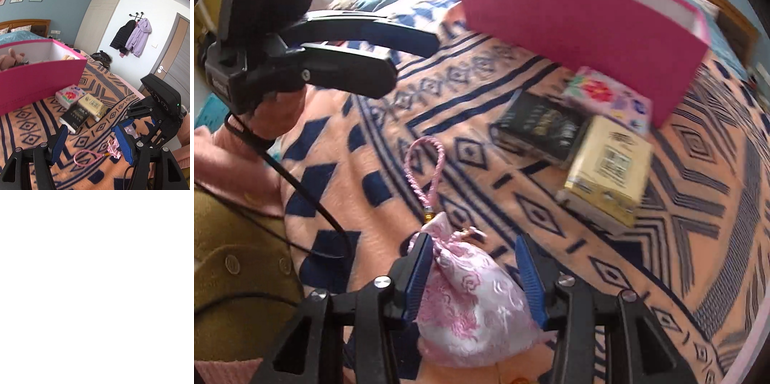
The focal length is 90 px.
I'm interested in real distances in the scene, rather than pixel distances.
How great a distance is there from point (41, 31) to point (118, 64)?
1723 mm

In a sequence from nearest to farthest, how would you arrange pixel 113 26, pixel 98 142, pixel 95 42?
pixel 98 142, pixel 113 26, pixel 95 42

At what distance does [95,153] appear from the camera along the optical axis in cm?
16.3

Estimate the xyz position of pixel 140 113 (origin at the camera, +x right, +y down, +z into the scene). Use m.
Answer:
(0.108, 0.042, 0.204)

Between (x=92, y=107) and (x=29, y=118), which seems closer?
(x=29, y=118)

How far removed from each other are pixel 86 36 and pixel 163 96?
2.324 metres

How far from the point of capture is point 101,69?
0.515 m

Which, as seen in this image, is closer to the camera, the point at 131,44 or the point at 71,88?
the point at 71,88

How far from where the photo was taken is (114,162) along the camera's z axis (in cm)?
15.9

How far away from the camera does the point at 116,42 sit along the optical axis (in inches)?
58.13

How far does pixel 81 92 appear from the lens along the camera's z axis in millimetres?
262

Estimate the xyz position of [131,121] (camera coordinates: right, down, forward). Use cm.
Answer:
(8.8, 6.2, 20.8)

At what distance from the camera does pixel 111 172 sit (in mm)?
138

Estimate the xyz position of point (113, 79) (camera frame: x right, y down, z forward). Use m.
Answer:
(0.093, -0.080, 0.474)

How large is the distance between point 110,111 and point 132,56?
1444mm

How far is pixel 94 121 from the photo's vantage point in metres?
0.230

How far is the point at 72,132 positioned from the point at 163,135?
0.621 ft

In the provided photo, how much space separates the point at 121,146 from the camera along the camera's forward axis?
0.286 ft

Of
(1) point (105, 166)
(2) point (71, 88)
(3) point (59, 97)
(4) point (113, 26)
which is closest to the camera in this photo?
(1) point (105, 166)

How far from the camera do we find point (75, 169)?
0.125 m

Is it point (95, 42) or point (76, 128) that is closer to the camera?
point (76, 128)

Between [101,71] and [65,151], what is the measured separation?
42.7 cm

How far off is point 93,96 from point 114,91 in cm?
11.6
